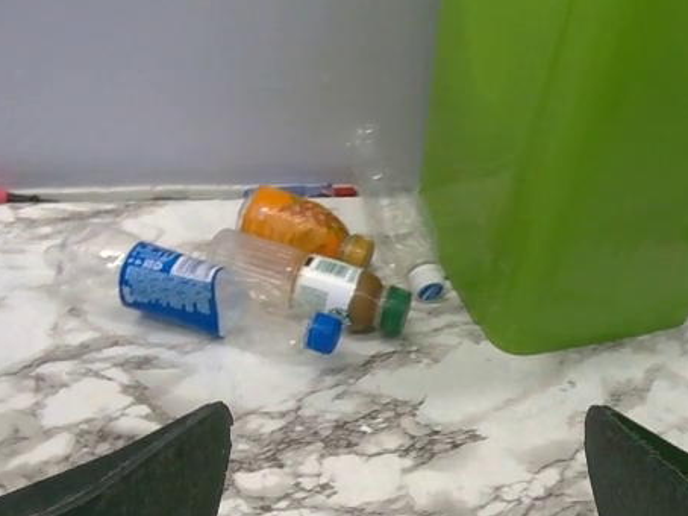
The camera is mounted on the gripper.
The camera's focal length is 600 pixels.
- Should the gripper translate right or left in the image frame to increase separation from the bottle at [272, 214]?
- right
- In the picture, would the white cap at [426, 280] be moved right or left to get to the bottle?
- left
